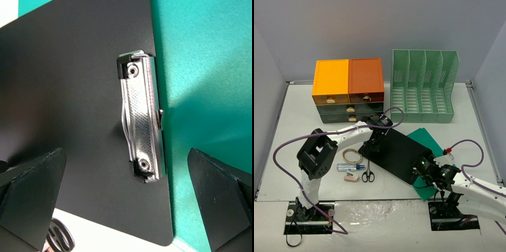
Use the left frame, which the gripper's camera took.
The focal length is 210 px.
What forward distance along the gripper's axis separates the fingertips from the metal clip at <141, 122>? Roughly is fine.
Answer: approximately 2 centimetres
